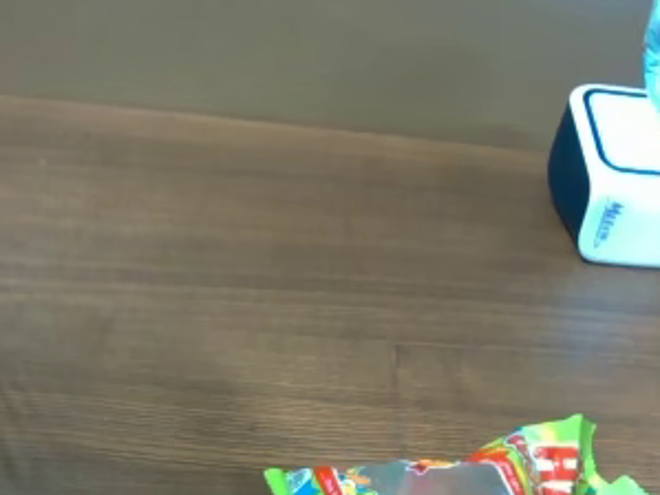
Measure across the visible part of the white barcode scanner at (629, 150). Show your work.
True span ≈ 13.4 cm
Edges: (629, 89), (629, 264)
Span in pixels = 264 - 89 = 175 px
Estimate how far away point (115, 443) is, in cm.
34.4
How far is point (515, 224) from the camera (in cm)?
54.1
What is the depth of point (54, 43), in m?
0.586
